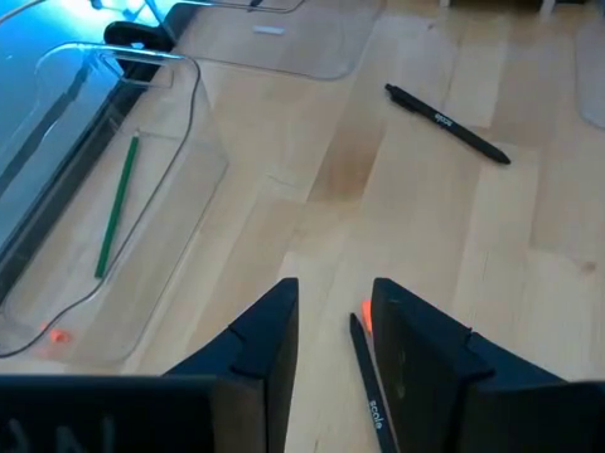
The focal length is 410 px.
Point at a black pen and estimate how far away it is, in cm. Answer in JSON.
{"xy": [403, 100], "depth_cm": 40.4}
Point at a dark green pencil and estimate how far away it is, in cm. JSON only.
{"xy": [110, 234], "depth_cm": 39.2}
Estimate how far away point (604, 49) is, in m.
0.401
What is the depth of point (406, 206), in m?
0.357
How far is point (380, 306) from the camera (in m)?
0.096
